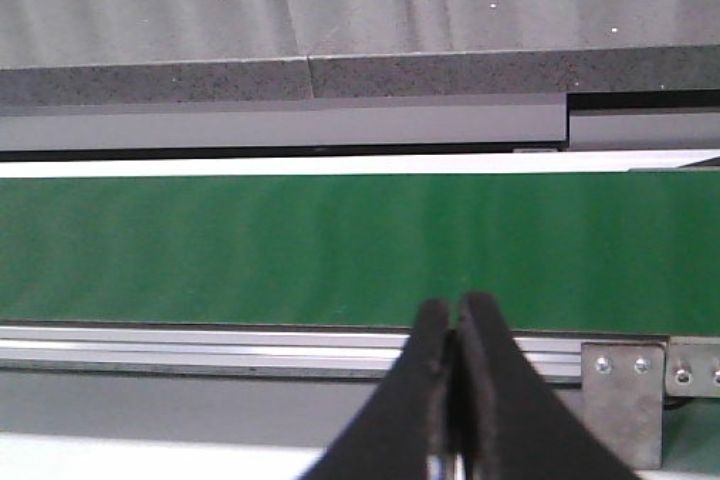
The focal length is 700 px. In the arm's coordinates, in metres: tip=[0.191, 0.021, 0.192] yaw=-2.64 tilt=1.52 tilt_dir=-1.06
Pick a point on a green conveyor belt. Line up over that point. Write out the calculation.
Green conveyor belt: at (385, 247)
Where the gripper would land: below the image
Gap right in the image ≈ -0.045 m
Gap up in the image ≈ 0.223 m
Image right, in the arm's axes = (cos(yaw), sin(yaw)) = (cos(-2.64), sin(-2.64)) = (-0.877, -0.481)
Image up, in the arm's axes = (-sin(yaw), cos(yaw)) = (0.481, -0.877)
Move = gap right * image right + gap up * image up = -0.045 * (-0.877, -0.481) + 0.223 * (0.481, -0.877) = (0.147, -0.174) m
Target = tip + move = (0.191, 0.021) + (0.147, -0.174) = (0.338, -0.153) m
Length of the move = sqrt(0.147^2 + (-0.174)^2) = 0.228 m
Lined up already (within 0.02 m)? 0.228 >= 0.02, so no
